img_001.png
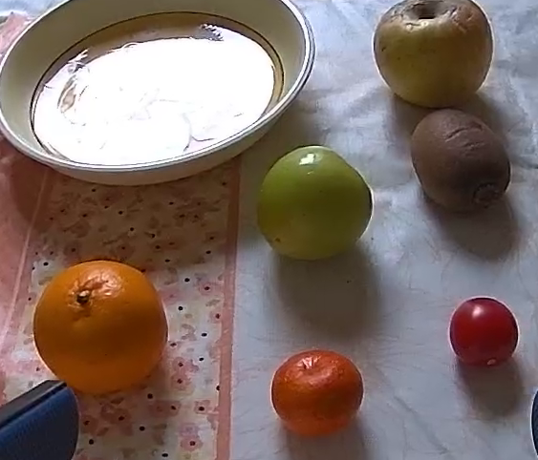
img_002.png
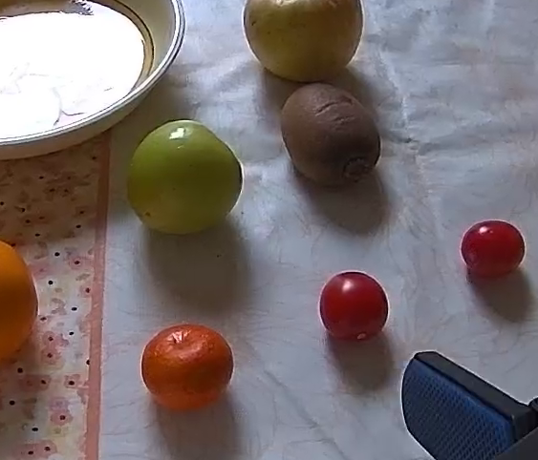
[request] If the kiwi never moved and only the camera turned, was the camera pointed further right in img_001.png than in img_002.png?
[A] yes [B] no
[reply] [B]
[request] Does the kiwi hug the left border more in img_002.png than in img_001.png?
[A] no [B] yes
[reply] [B]
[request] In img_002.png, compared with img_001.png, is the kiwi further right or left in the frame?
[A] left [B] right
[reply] [A]
